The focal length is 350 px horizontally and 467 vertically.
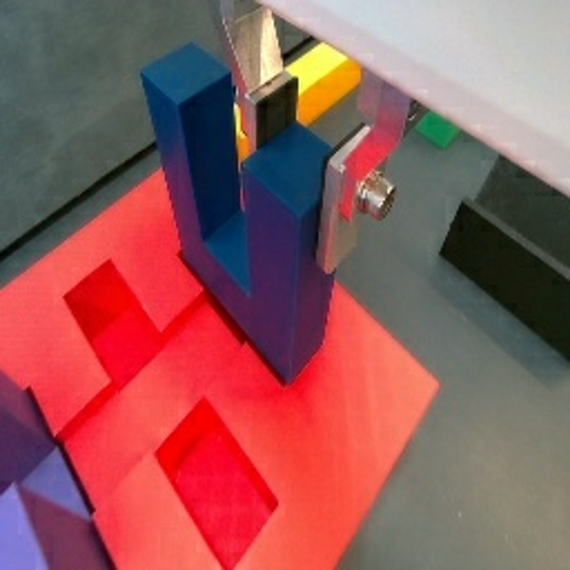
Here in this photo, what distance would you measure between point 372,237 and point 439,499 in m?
0.17

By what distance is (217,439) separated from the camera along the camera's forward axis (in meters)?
0.23

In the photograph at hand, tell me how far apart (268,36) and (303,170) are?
0.130 ft

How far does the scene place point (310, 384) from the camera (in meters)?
0.20

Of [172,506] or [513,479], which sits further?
[513,479]

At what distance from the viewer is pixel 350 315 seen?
0.716 ft

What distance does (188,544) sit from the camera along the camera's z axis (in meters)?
0.16

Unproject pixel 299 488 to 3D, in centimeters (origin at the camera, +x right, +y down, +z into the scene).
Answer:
(1.1, 7.6, 17.4)

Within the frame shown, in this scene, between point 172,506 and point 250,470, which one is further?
point 250,470

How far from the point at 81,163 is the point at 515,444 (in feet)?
1.32

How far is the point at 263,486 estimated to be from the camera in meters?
0.18

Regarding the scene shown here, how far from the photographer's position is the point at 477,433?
0.24m

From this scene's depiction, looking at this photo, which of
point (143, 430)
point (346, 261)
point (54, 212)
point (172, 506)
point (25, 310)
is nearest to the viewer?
point (172, 506)

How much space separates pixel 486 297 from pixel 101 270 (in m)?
0.30

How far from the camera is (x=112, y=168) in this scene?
0.35 metres

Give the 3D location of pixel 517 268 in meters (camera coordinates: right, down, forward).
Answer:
(0.180, -0.011, 0.260)

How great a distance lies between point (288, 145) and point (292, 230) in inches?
1.16

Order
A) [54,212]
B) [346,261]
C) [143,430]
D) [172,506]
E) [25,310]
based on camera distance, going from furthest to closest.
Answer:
[54,212], [346,261], [25,310], [143,430], [172,506]

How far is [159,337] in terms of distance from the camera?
218mm

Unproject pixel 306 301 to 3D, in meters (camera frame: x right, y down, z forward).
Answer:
(0.013, 0.005, 0.159)

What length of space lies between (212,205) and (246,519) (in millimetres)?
140

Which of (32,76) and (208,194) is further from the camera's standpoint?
(32,76)

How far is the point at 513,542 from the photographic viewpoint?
210 millimetres
